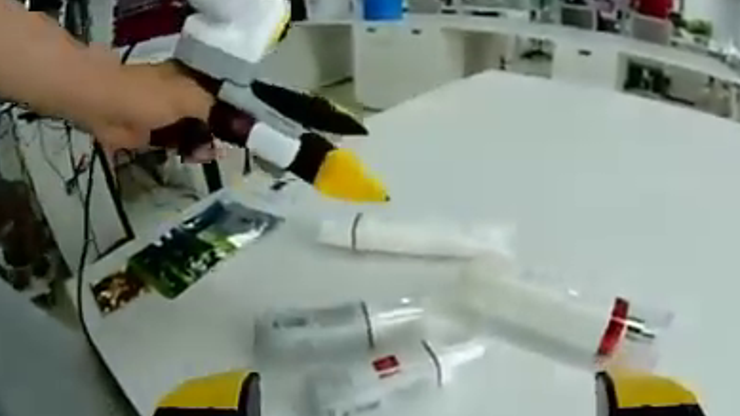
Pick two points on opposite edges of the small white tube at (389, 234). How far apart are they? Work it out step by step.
True span: about 19.0 cm
Opposite edges: (320, 230), (510, 242)
Span in the image = sqrt((510 - 320)^2 + (242 - 230)^2) = 190 px
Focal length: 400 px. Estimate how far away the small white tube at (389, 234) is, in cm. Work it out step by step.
Depth = focal length * true span / span in the image = 400 * 19.0 / 190 = 40.0 cm
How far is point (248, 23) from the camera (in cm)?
22.5
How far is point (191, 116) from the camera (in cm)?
23.6
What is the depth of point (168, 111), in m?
0.223
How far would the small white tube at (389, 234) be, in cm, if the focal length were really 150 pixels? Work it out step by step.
Depth = focal length * true span / span in the image = 150 * 19.0 / 190 = 15.0 cm
